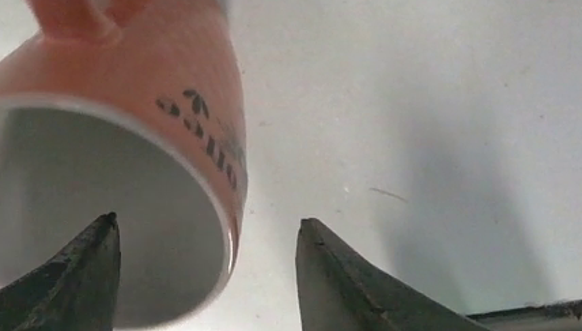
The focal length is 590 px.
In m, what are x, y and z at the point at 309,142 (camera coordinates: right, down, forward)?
(0.006, -0.008, 0.213)

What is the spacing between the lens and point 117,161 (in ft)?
0.48

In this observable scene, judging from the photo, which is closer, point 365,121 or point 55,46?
point 55,46

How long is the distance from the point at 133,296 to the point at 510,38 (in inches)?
5.26

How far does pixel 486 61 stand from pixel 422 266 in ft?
0.31

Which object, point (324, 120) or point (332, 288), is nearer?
point (332, 288)

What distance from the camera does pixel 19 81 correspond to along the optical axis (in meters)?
0.10

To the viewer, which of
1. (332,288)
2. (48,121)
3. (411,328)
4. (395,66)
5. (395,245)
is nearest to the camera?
(411,328)

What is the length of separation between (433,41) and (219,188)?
0.333 feet

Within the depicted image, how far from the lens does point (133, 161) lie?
146mm

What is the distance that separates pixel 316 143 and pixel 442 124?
0.141 ft

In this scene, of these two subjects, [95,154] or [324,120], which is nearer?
[95,154]

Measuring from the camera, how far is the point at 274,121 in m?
0.21

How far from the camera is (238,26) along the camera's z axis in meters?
0.18

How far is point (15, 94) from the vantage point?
0.329 ft

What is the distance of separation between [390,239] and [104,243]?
0.480 ft

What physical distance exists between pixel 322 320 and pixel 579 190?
148 millimetres

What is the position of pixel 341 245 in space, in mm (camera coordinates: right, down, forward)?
(10, 16, 121)

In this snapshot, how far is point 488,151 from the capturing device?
213 mm

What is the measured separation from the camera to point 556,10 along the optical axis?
18.0 cm

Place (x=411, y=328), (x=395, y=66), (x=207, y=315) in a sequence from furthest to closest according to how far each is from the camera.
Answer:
(x=207, y=315), (x=395, y=66), (x=411, y=328)

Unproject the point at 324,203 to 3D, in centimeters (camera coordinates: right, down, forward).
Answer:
(1.2, 1.5, 23.1)

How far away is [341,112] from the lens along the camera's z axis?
0.20 m
